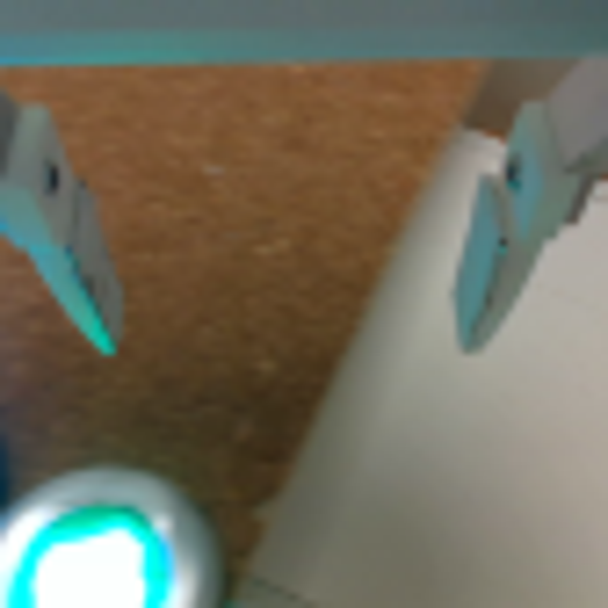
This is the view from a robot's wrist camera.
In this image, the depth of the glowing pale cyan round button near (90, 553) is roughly 20.6 cm.
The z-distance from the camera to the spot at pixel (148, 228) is 29.3 cm.
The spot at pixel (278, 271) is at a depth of 29.1 cm.
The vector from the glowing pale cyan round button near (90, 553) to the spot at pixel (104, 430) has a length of 5.9 cm.
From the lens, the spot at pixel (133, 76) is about 32.2 cm away.
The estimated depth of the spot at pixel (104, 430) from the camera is 25.9 cm.
